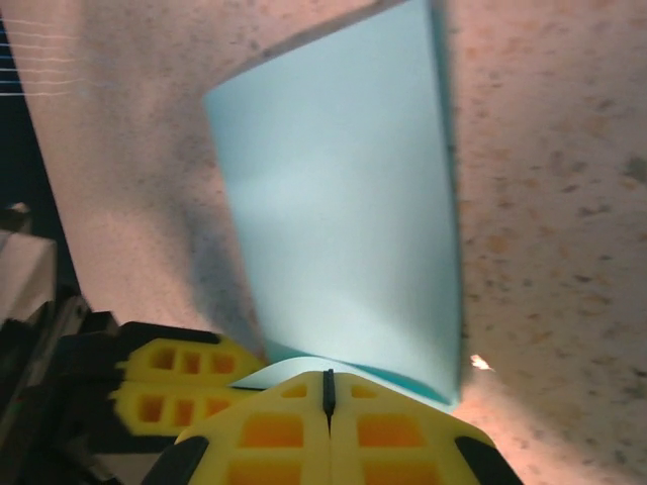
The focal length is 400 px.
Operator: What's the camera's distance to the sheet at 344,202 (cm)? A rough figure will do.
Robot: about 11 centimeters
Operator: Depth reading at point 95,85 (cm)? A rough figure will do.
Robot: about 28 centimeters
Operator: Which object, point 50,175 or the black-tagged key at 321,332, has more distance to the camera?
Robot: no black-tagged key in view
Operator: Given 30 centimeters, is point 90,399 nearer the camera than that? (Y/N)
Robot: Y
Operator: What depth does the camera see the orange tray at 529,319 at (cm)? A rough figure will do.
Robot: no orange tray visible
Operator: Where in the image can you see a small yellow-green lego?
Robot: not visible
